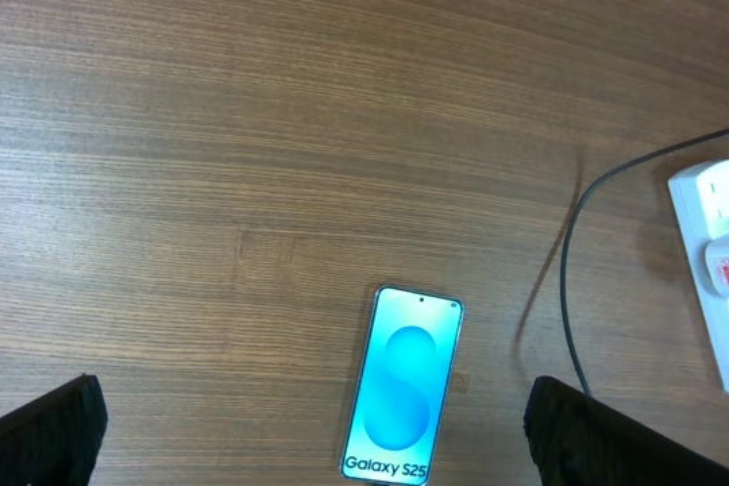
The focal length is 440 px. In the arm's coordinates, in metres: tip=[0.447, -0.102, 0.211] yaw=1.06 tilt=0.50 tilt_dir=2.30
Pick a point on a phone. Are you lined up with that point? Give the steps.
Phone: at (417, 319)
Spot straight below the gripper: (264, 293)
Offset right in the image: about 0.114 m
Offset up in the image: about -0.019 m
Image right, in the arm's axes = (cos(yaw), sin(yaw)) = (cos(1.06), sin(1.06)) = (0.489, 0.872)
Image up, in the arm's axes = (-sin(yaw), cos(yaw)) = (-0.872, 0.489)
Move = offset right * image right + offset up * image up = 0.114 * (0.489, 0.872) + (-0.019) * (-0.872, 0.489) = (0.072, 0.090) m
Goal = tip + move = (0.447, -0.102) + (0.072, 0.090) = (0.519, -0.012) m
Length of the move = sqrt(0.072^2 + 0.090^2) = 0.115 m
Lined up (within 0.02 m)? 0.115 >= 0.02, so no
